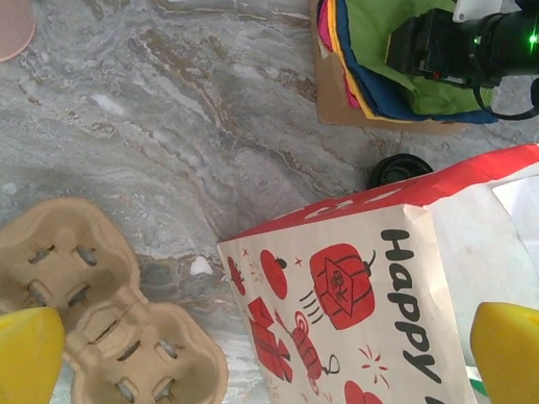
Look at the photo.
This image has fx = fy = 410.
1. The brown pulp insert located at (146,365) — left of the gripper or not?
yes
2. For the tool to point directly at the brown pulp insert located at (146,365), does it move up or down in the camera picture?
down
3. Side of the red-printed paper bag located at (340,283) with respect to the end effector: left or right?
right
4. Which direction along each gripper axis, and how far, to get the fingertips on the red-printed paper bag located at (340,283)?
right 1.7 inches, then down 3.1 inches, then forward 4.3 inches
